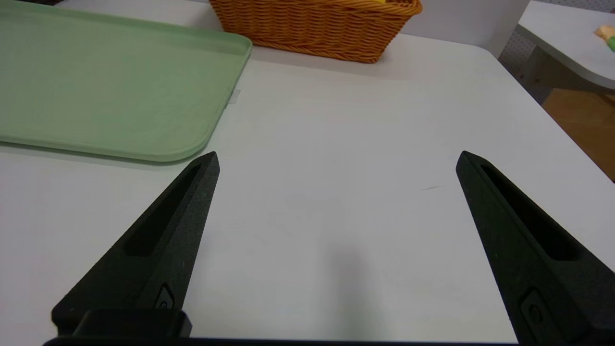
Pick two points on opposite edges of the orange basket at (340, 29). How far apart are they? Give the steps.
True span: about 23.3 cm
Opposite edges: (227, 31), (398, 31)
Apparent span = 398 - 227 = 171 px
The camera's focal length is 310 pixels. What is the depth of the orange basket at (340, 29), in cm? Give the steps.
Depth = focal length * true span / apparent span = 310 * 23.3 / 171 = 42.2 cm
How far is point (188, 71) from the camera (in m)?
0.36
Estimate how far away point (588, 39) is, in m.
0.73
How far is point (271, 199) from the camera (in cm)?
24.2
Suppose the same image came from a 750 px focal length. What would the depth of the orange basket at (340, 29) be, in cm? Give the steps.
Depth = focal length * true span / apparent span = 750 * 23.3 / 171 = 102.2 cm
